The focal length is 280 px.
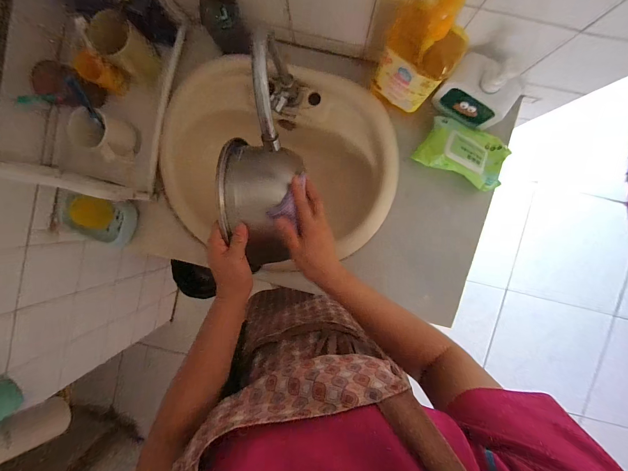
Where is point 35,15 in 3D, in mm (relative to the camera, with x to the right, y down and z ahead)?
(-506, -398, 506)

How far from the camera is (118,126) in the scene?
594 millimetres

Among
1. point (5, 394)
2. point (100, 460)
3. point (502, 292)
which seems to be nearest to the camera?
point (5, 394)

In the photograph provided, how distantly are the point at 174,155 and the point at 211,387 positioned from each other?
0.477m

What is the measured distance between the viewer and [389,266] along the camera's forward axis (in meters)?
0.619

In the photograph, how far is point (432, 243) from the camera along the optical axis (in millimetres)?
619

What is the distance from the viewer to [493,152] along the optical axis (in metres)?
0.558

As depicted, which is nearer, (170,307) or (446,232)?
(446,232)

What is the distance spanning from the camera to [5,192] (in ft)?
1.801

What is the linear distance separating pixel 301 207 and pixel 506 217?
4.360 ft

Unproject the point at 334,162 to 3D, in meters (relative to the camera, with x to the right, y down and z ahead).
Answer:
(0.045, -0.158, 0.599)

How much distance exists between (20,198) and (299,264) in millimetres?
627

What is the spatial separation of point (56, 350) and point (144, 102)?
0.699 metres

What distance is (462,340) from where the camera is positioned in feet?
4.695

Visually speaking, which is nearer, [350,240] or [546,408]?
[546,408]

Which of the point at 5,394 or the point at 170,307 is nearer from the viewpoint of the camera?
the point at 5,394

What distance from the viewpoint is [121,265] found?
2.964ft

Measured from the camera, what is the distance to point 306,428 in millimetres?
242

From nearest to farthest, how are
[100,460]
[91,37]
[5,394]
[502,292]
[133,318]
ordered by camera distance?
1. [91,37]
2. [5,394]
3. [100,460]
4. [133,318]
5. [502,292]

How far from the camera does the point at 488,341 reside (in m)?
1.318

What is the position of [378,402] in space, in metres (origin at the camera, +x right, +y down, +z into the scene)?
(0.058, 0.150, 0.251)

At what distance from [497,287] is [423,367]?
1.076 m

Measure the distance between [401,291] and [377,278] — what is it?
0.057m
